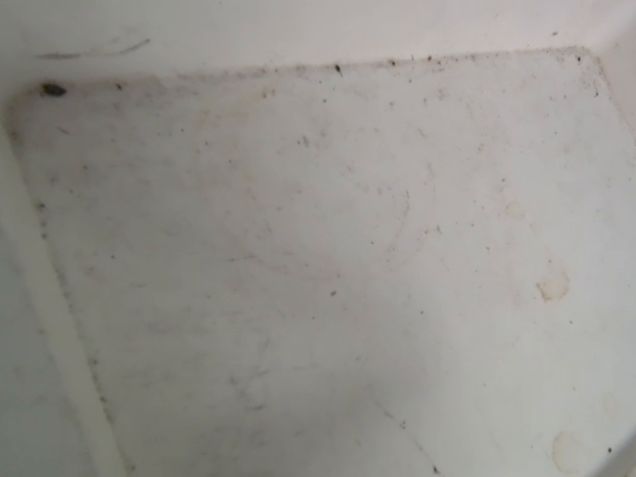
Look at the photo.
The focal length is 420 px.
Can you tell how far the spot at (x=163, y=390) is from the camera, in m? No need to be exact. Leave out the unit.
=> 0.11
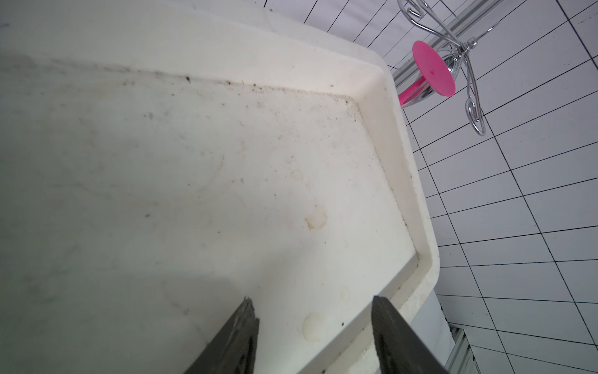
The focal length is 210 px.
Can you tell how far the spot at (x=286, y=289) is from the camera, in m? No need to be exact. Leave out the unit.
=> 0.11
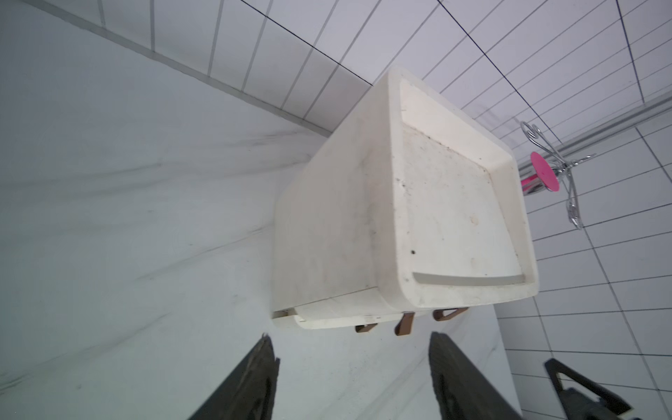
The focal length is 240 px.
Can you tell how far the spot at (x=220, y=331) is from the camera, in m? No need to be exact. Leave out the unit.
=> 0.30
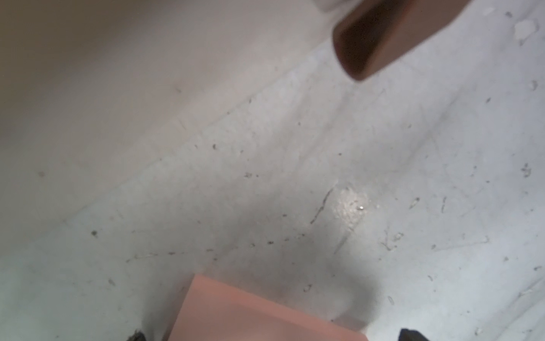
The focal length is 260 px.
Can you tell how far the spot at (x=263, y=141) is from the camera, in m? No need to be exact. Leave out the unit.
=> 0.08
